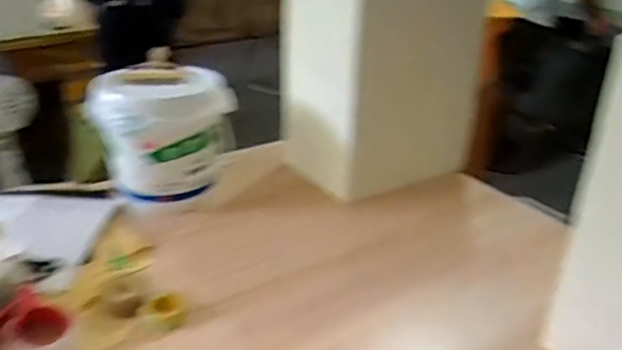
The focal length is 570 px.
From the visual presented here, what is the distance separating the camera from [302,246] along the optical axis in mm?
1101

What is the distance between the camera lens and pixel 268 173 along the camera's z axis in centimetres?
130.0

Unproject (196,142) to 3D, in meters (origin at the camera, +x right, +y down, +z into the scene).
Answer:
(-0.228, -0.064, 1.148)

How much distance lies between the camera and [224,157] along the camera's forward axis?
125.9 cm

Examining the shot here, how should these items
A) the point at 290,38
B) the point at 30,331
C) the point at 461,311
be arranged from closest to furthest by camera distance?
1. the point at 30,331
2. the point at 461,311
3. the point at 290,38

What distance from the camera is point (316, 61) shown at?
120.1 cm

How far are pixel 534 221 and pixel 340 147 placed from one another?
1.677ft

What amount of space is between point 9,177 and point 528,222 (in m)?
1.212

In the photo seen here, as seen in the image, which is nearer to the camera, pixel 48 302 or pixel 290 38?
pixel 48 302

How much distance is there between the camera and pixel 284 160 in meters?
1.322

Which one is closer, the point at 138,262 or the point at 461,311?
the point at 461,311

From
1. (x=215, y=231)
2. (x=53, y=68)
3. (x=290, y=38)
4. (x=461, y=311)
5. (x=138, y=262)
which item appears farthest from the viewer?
(x=53, y=68)

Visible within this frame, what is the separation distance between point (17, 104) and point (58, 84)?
1.192 metres

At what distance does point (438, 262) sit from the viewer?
970mm

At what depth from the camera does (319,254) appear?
107.7 cm

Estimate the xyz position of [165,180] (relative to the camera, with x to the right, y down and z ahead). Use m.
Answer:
(-0.292, 0.011, 1.152)

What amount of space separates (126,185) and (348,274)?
0.499 metres

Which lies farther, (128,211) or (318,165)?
(318,165)

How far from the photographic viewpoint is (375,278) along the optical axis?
1.010 m

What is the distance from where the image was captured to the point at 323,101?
1.228 metres

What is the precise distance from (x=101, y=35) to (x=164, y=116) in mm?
1386

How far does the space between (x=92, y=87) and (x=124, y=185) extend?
207mm

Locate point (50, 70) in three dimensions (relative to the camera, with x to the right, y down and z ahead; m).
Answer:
(-1.021, -0.411, 2.256)
